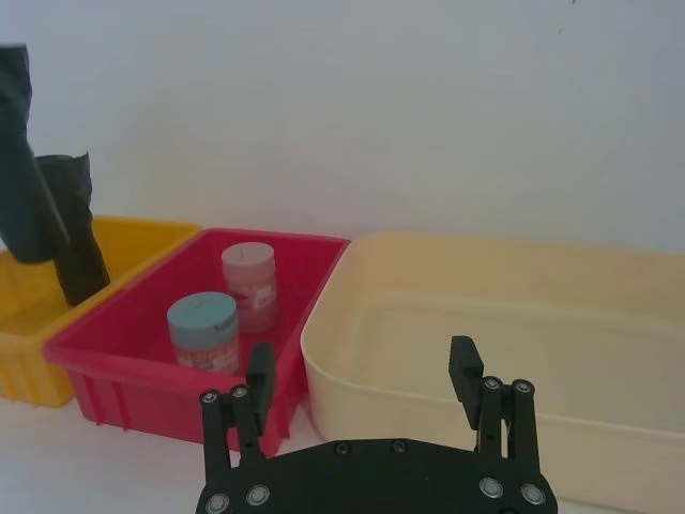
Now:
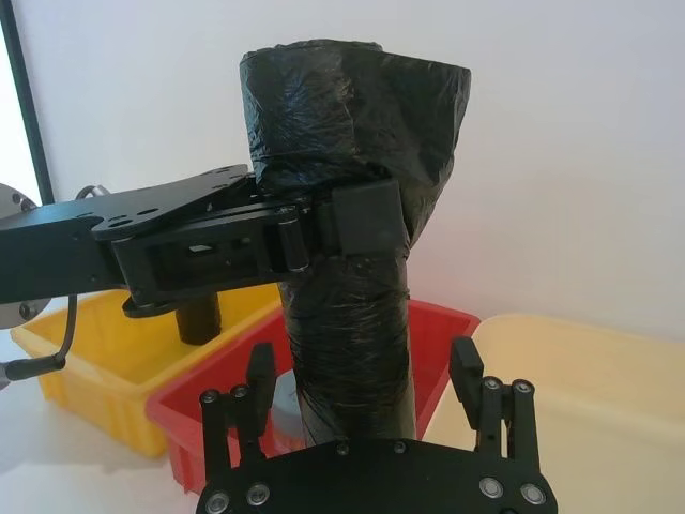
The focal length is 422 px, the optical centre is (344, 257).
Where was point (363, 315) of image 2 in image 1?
moved
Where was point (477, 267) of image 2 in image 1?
[347, 198]
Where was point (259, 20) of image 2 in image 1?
out of view
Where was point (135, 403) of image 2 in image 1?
[30, 353]
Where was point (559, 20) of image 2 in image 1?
out of view
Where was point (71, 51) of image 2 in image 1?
out of view
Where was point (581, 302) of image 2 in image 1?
[432, 217]
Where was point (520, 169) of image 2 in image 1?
[371, 107]
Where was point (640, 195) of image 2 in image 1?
[464, 121]
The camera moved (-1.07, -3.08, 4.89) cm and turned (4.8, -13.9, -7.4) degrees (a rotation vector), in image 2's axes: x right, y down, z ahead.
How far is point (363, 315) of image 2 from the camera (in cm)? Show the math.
Same point in image 1: it moved, so can't triangulate
Depth ≈ 13.5 cm
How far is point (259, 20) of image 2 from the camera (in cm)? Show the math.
Same point in image 1: out of view, so can't triangulate
Depth ≈ 48.5 cm
